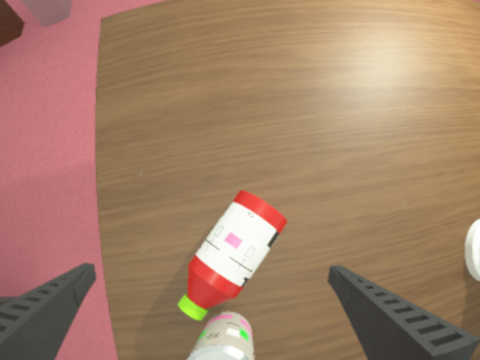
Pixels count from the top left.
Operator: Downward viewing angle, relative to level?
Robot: 76 deg
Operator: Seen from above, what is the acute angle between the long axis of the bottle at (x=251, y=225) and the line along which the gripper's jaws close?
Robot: 55 deg
